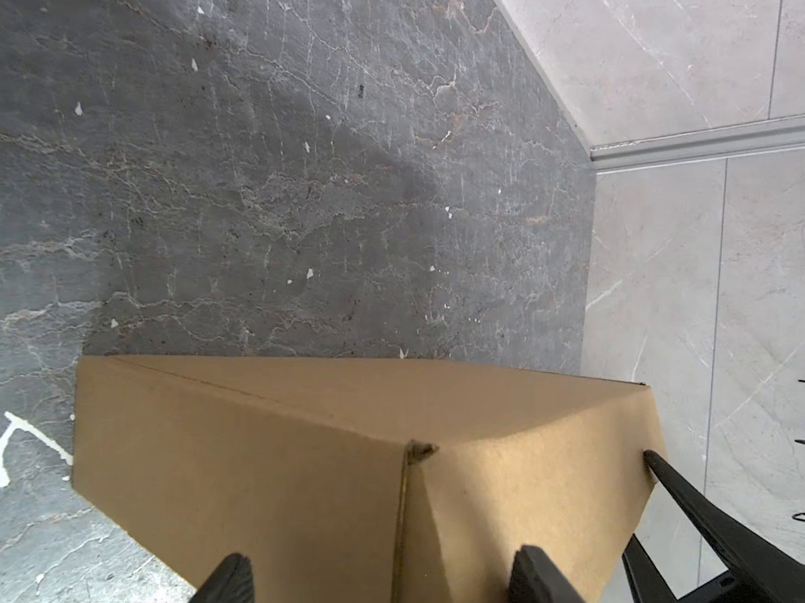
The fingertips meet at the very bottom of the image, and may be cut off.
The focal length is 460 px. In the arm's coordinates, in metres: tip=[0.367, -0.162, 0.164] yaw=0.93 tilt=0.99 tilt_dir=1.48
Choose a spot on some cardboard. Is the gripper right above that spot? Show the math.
Cardboard: at (380, 478)
Going straight down, the gripper lands at: (382, 581)
Offset right in the picture ≈ -0.007 m
Offset up in the picture ≈ 0.022 m
Picture right, in the arm's axes = (cos(yaw), sin(yaw)) = (cos(0.93), sin(0.93)) = (0.598, 0.802)
Picture up, in the arm's axes = (-sin(yaw), cos(yaw)) = (-0.802, 0.598)
Move = offset right × picture right + offset up × picture up = -0.007 × (0.598, 0.802) + 0.022 × (-0.802, 0.598) = (-0.022, 0.008) m
Target = tip + move = (0.367, -0.162) + (-0.022, 0.008) = (0.345, -0.154) m
Length of the move = √((-0.022)² + 0.008²) = 0.023 m
Lined up (within 0.02 m)? 0.023 ≥ 0.02, so no
